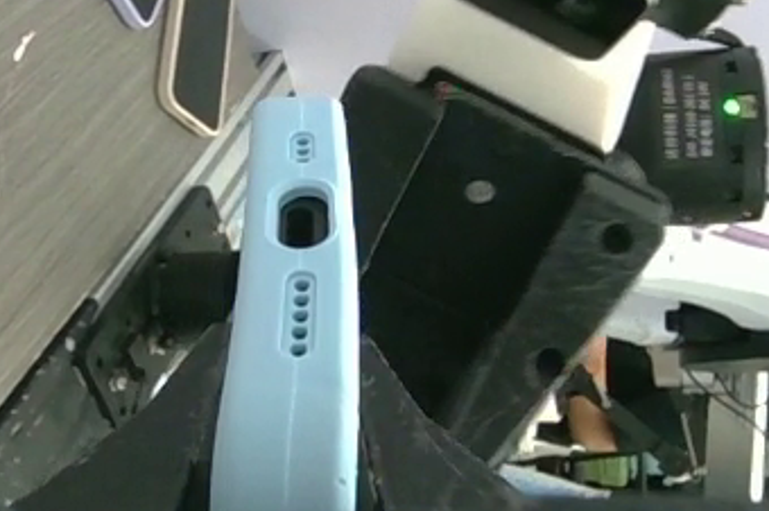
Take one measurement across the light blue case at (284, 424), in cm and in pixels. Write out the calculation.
True span ~ 1.3 cm
Edge pixels: (218, 423), (358, 427)
Apparent span = sqrt((358 - 218)**2 + (427 - 423)**2) = 140 px
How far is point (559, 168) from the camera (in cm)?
22.9
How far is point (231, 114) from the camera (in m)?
0.812
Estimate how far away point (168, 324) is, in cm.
65.9
